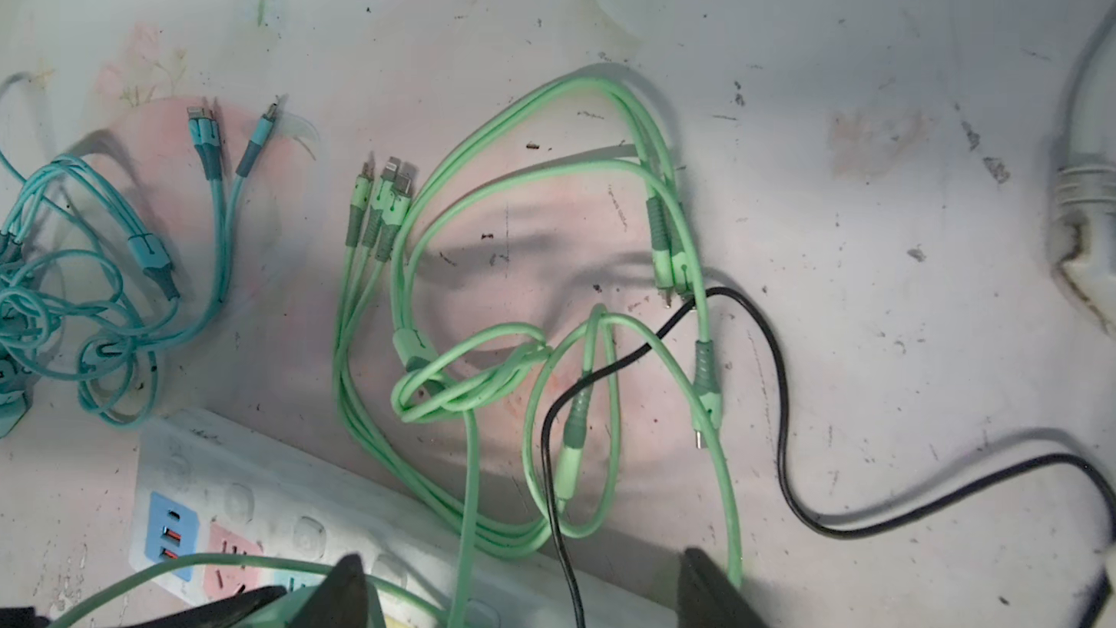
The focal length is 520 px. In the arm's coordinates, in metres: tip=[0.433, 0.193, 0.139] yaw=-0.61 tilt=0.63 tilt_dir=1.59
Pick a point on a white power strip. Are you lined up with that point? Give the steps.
White power strip: at (275, 502)
Going straight down, the gripper lands at: (632, 425)
Gap right in the picture ≈ -0.157 m
Gap up in the picture ≈ -0.039 m
Picture right, in the arm's axes = (cos(yaw), sin(yaw)) = (cos(-0.61), sin(-0.61)) = (0.820, -0.573)
Picture up, in the arm's axes = (-sin(yaw), cos(yaw)) = (0.573, 0.820)
Move = gap right · picture right + gap up · picture up = -0.157 · (0.820, -0.573) + (-0.039) · (0.573, 0.820) = (-0.151, 0.058) m
New position = tip + move = (0.433, 0.193) + (-0.151, 0.058) = (0.282, 0.251) m
Length of the move = √((-0.151)² + 0.058²) = 0.162 m
Lined up (within 0.02 m)? 0.162 ≥ 0.02, so no
